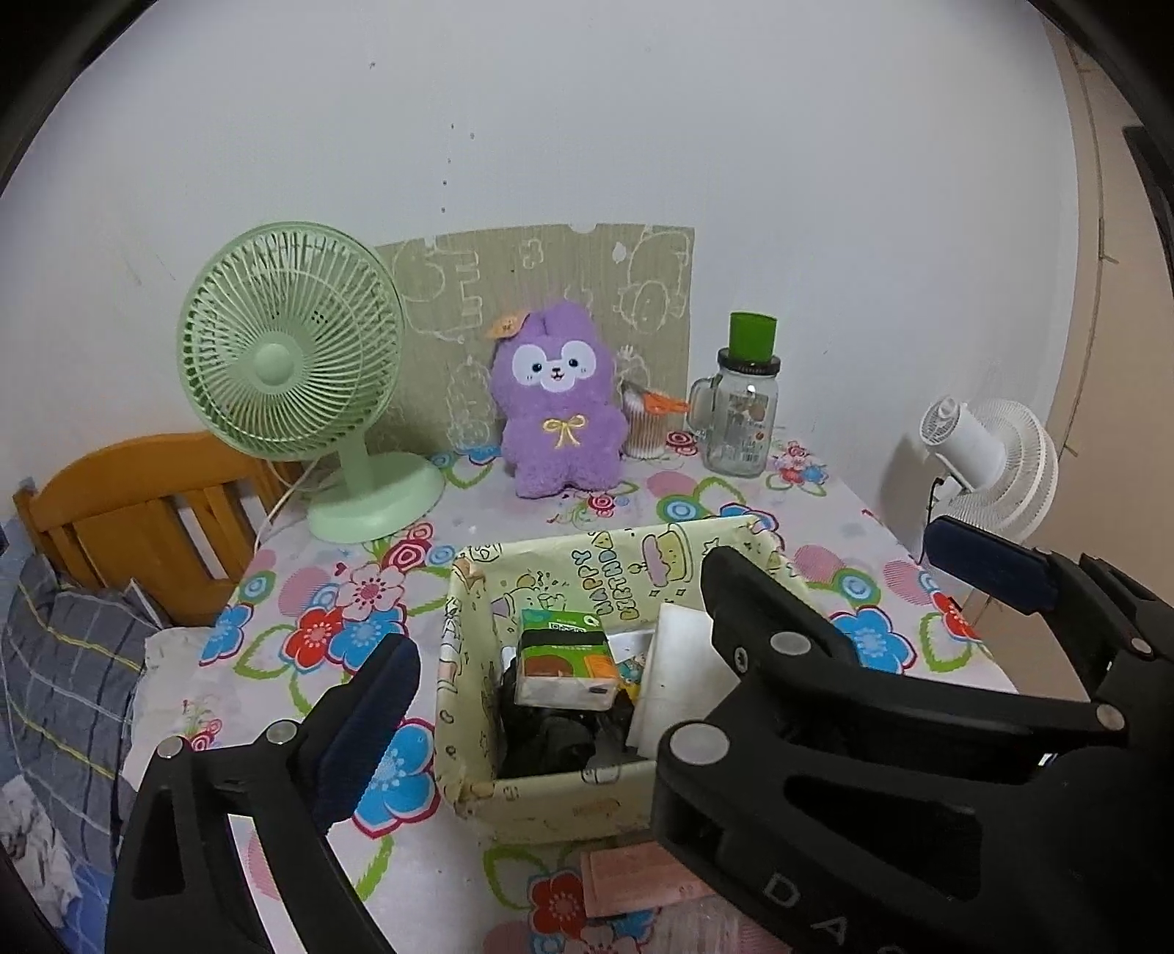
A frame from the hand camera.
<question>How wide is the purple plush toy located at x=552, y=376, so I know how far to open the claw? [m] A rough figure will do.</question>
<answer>Somewhere near 0.12 m.</answer>
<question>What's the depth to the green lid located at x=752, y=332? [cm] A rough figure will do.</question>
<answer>43 cm, roughly.</answer>
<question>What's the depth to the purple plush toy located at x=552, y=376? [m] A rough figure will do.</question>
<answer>The depth is 0.46 m.</answer>
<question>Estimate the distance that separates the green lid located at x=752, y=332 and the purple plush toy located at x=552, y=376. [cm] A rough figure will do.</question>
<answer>About 22 cm.</answer>
